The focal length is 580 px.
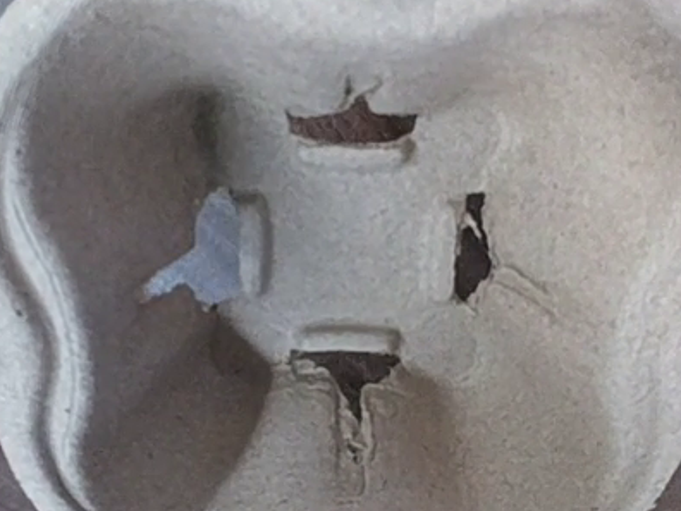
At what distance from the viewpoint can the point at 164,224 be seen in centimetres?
9.1

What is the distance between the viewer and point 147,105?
0.265 feet

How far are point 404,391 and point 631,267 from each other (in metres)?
0.06

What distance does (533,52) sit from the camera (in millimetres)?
70

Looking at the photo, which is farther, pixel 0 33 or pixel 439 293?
pixel 439 293

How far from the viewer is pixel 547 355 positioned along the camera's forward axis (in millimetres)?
91

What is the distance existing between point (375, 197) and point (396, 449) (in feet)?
0.15

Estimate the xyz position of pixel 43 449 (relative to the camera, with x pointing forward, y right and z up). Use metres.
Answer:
(0.074, -0.043, -0.028)

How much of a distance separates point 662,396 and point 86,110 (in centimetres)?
8.7

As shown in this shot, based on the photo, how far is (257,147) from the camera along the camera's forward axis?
10.3 cm

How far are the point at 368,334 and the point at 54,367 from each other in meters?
0.06

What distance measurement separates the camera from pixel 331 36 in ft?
0.20

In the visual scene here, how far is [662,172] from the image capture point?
0.07m

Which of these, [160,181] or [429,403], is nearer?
[160,181]

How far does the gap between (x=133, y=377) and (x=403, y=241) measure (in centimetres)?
5.4

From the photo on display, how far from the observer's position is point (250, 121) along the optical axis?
10.1cm

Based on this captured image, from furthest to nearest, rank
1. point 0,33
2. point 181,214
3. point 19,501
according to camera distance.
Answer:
1. point 19,501
2. point 181,214
3. point 0,33

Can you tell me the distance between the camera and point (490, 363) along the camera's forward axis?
10.8cm

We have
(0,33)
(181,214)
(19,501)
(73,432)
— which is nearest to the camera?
(0,33)

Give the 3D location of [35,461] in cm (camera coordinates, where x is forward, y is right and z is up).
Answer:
(7.3, -4.4, -3.0)

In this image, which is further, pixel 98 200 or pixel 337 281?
pixel 337 281

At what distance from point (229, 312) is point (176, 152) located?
3.5cm

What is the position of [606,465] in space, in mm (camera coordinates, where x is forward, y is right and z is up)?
(80, 41, -32)
